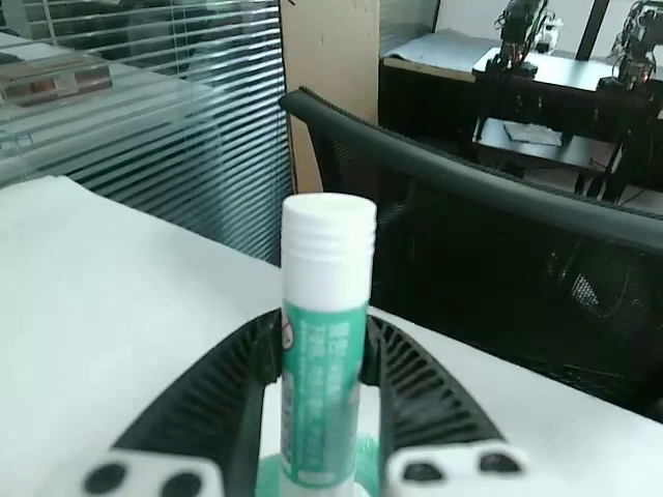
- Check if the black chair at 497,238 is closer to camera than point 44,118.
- Yes
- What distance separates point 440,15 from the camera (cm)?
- About 166.5 cm
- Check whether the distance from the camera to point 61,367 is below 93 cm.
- Yes
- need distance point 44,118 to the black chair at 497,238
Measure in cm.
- About 65.1 cm
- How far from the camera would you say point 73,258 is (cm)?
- About 51.2 cm
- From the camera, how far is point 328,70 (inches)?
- About 41.9 in
